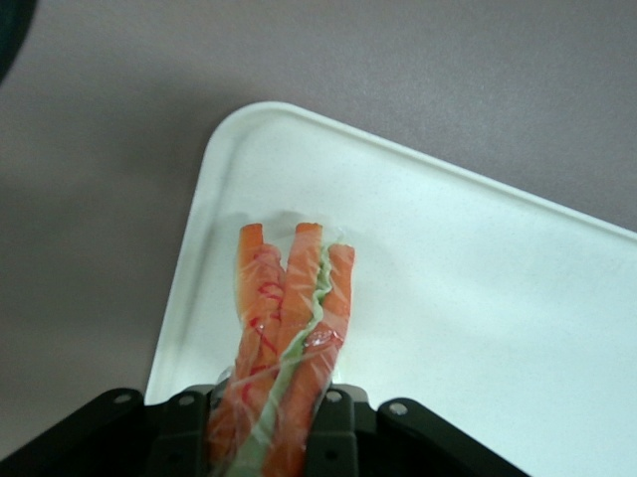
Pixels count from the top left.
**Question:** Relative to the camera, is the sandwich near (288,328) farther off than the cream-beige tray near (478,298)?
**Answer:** No.

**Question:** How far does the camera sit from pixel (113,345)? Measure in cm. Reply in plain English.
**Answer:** In camera coordinates, pixel (113,345) has a depth of 23.0 cm.

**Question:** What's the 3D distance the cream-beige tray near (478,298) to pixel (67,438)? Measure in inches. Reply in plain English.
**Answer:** Measured point to point, the cream-beige tray near (478,298) and pixel (67,438) are 7.8 in apart.

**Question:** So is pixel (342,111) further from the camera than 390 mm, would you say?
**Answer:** No.

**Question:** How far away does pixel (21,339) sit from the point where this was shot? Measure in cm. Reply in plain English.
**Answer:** Relative to the camera, pixel (21,339) sits at a depth of 22.9 cm.

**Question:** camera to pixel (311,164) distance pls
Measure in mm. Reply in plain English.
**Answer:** Pixel (311,164) has a depth from the camera of 196 mm.

